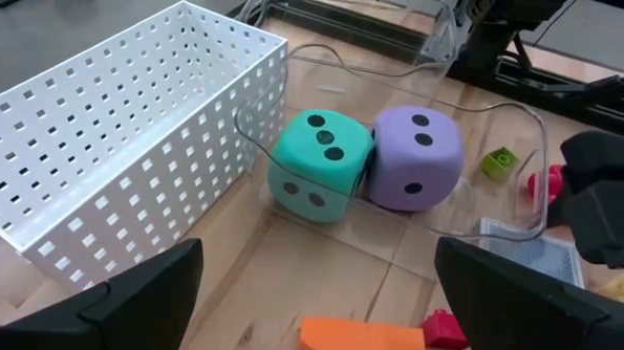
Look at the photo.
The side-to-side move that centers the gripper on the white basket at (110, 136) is 212 mm left.
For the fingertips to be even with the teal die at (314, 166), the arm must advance 186 mm.
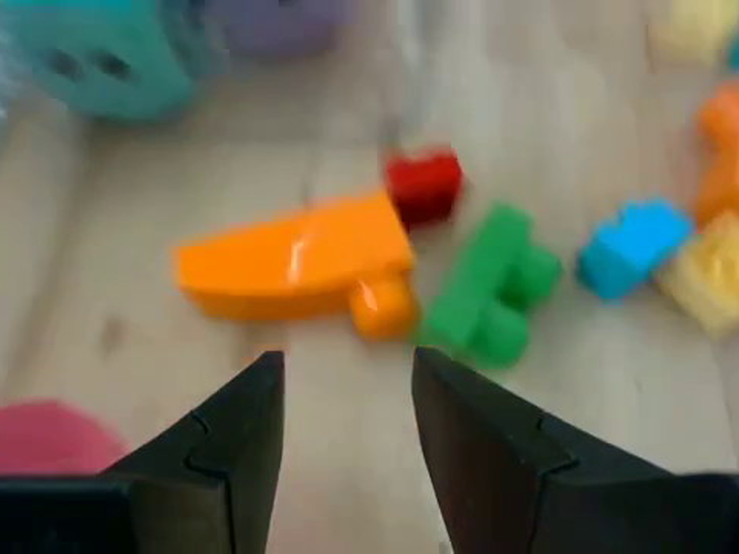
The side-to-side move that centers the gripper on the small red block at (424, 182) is 39 mm right.
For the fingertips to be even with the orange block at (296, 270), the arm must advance 94 mm.
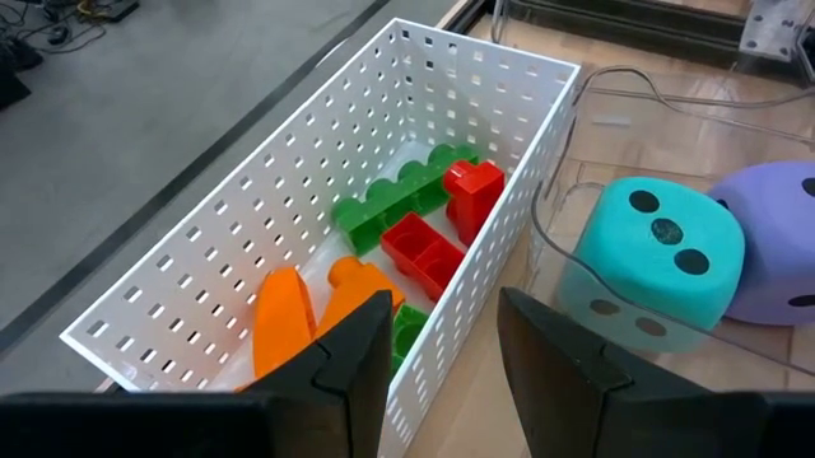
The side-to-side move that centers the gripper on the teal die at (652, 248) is 123 mm right.
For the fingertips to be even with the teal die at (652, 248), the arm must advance 114 mm.
